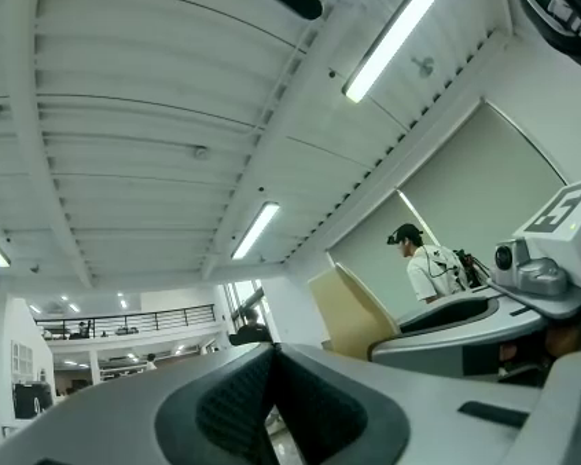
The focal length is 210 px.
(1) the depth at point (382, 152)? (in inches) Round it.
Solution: I'd say 131 inches.
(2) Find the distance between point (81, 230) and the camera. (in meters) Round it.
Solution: The depth is 2.09 meters.
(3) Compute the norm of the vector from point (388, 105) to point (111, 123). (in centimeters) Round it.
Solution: Roughly 332 centimeters.
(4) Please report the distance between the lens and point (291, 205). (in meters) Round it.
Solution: Looks like 3.58 meters.
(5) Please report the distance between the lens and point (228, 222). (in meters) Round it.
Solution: Point (228, 222) sits about 3.21 meters away.
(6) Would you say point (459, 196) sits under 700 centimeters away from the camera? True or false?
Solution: True
